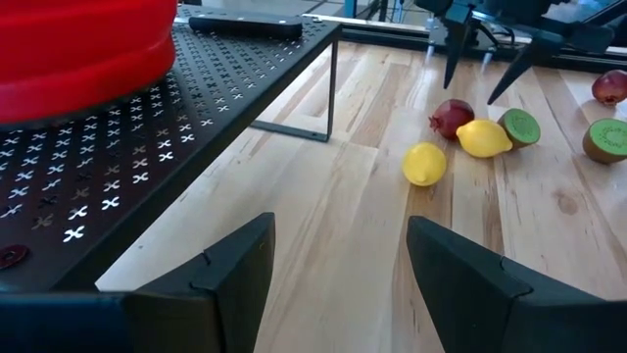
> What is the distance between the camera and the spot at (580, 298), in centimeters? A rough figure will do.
6 cm
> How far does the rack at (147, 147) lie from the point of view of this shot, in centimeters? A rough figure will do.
15 cm
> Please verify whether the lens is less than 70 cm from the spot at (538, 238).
Yes
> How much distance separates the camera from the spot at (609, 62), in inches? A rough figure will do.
22 in
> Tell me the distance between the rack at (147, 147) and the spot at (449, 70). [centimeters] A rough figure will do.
35 cm
